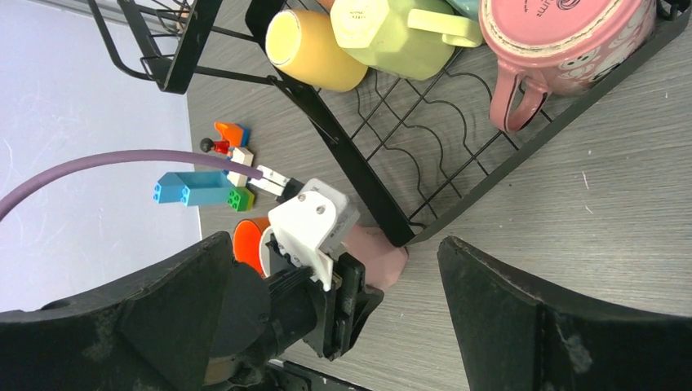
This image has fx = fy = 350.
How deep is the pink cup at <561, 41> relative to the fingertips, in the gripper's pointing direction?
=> 11.0 centimetres
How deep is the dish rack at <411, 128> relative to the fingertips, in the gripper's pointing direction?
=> 23.9 centimetres
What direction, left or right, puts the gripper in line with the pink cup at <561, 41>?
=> right
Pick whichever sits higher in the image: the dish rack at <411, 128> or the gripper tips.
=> the dish rack at <411, 128>
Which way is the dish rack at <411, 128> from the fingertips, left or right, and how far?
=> right: 8.4 centimetres
